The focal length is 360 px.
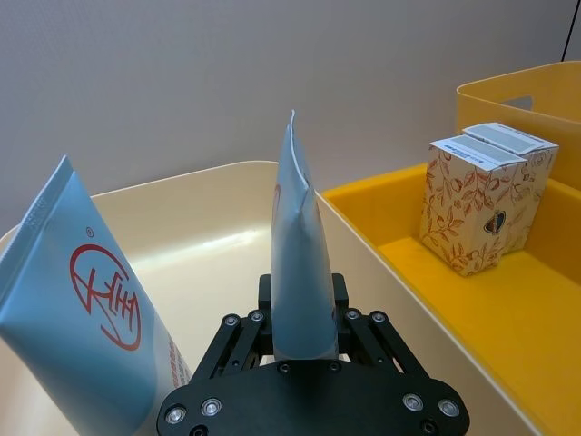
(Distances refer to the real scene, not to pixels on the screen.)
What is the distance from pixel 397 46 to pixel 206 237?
11.21 inches

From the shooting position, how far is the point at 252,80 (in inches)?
13.27

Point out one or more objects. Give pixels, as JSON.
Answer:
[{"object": "red circle logo", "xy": [92, 308]}]

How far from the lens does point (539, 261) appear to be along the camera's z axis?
30.1cm

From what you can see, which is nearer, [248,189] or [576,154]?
[576,154]

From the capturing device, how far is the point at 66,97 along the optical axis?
287mm

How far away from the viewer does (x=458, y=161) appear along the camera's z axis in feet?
0.861

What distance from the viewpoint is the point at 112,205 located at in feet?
1.066

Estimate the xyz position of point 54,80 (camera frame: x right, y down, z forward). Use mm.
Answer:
(-185, -110, 278)

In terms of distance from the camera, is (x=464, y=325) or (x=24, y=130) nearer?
(x=464, y=325)

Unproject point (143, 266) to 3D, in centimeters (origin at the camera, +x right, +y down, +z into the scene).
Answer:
(-14.3, 4.6, 34.8)

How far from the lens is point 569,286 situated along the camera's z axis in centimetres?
27.6

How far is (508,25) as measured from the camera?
420 mm

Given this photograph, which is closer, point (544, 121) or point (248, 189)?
point (544, 121)

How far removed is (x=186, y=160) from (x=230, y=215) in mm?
69

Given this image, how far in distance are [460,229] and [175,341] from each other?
239 mm

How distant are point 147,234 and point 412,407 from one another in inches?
11.93

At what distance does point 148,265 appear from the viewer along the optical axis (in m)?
0.350
